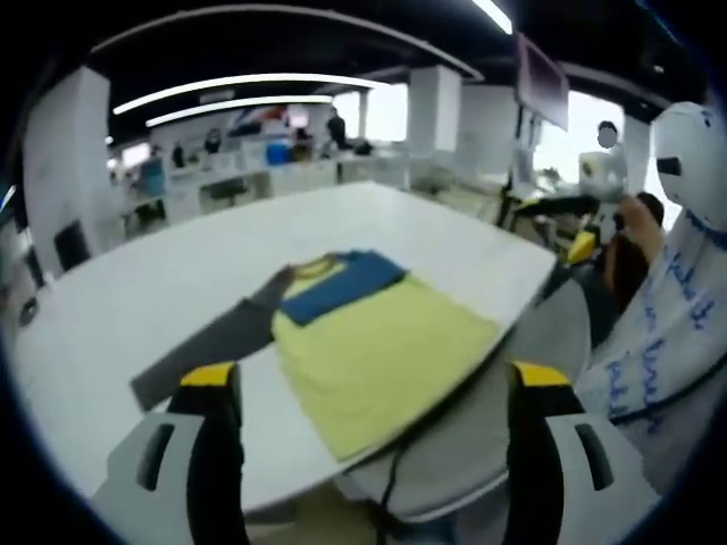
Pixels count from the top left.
> Range to the spot at [420, 181]?
367 cm
> what depth is the spot at [264, 226] at
82 cm
> Could you figure out which of the spot at [345, 95] and the spot at [266, 287] is farther away?
the spot at [345, 95]
> Say whether the spot at [358, 391] is located less than 20 cm from the camera that shot this.
no
